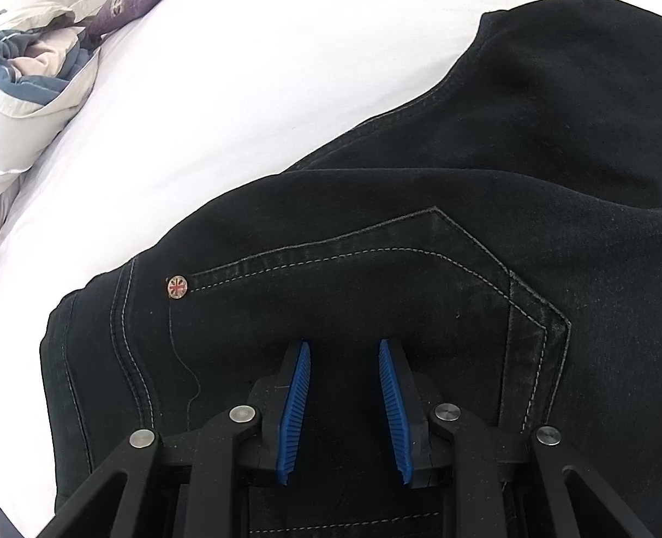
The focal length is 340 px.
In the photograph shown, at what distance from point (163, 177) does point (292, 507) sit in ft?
0.707

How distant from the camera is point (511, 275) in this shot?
10.3cm

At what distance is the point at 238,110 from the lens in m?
0.202

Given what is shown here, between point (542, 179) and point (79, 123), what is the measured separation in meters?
0.607

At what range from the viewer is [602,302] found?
0.293 ft

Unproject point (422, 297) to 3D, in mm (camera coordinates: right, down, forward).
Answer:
(32, 10, 113)

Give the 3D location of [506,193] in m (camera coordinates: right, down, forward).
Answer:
(0.066, -0.029, 0.111)

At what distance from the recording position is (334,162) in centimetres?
14.9

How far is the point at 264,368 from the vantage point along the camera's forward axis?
0.125 metres

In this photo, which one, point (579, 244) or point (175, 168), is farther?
point (175, 168)

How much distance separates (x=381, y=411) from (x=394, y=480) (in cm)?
2.6

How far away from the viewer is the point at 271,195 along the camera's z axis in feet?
0.452

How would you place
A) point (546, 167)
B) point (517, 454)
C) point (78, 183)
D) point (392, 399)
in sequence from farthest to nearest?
point (78, 183), point (546, 167), point (392, 399), point (517, 454)

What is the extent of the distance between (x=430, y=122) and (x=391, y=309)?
0.093 meters

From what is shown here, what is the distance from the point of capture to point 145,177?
0.221 meters

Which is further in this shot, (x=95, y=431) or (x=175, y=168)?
(x=175, y=168)

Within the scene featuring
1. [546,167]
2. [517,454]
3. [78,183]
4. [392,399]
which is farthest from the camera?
[78,183]

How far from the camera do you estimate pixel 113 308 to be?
0.483ft

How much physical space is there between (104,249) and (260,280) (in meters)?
0.174

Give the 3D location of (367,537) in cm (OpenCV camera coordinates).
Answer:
(1.2, 9.4, 8.8)

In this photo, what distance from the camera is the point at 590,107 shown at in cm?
11.0

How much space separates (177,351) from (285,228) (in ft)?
0.237

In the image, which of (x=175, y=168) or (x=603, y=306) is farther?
(x=175, y=168)
